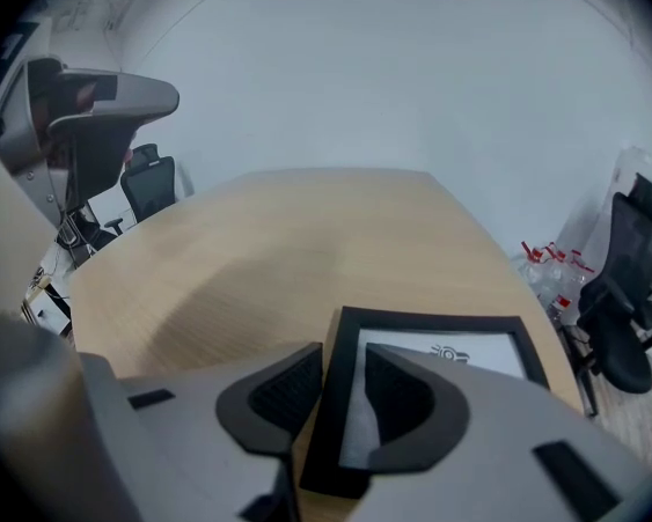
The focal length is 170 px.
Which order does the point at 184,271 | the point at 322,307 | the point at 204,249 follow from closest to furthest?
the point at 322,307 < the point at 184,271 < the point at 204,249

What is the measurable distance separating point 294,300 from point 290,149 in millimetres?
835

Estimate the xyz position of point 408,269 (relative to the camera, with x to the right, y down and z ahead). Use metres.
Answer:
(0.091, 0.009, 0.180)

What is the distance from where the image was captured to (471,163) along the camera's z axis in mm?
528

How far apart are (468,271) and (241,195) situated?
0.550 m

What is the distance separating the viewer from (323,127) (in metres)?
0.654

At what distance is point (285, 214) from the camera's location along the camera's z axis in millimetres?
319

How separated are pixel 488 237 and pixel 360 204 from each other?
9.58 inches

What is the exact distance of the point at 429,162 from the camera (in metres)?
0.597

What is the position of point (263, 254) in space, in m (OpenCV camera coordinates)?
(-0.081, -0.009, 0.222)

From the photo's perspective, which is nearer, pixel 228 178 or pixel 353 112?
pixel 353 112

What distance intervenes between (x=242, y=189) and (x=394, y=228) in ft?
1.664

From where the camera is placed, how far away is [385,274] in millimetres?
177

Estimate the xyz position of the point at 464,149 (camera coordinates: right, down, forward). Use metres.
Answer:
(0.559, -0.463, 0.511)

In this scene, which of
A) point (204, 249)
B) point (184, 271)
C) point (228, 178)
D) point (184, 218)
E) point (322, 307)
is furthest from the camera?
point (228, 178)

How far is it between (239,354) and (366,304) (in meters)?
0.118

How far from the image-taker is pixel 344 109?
58.4 centimetres

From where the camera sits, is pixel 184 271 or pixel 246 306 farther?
pixel 184 271

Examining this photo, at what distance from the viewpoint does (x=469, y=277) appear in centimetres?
15.8

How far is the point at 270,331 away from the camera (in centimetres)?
13.4

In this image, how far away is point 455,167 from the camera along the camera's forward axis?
565mm

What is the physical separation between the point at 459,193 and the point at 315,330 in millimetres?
844

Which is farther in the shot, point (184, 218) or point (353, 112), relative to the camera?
point (353, 112)
